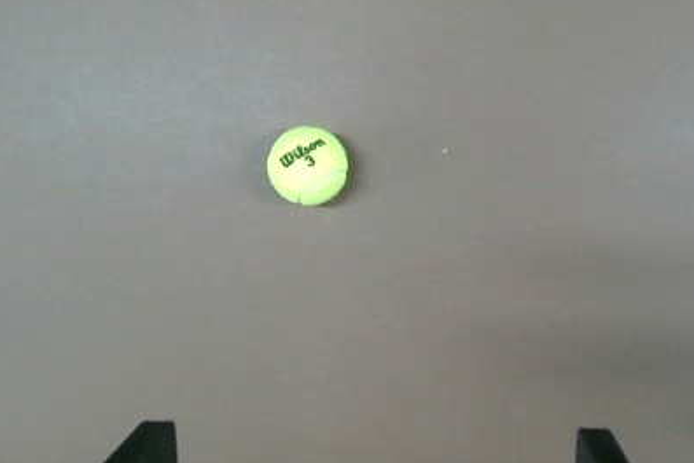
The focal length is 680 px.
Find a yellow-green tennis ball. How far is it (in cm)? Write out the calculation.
Position in the image: (306, 163)
Opposite edges: (268, 165), (347, 165)
Size in the image = 347 - 268 = 79 px
Actual size ≈ 6.6 cm
Depth = focal length * actual size / size in the image = 680 * 6.6 / 79 = 56.8 cm
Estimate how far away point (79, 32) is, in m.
0.614
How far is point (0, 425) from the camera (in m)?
0.632
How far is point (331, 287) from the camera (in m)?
0.630
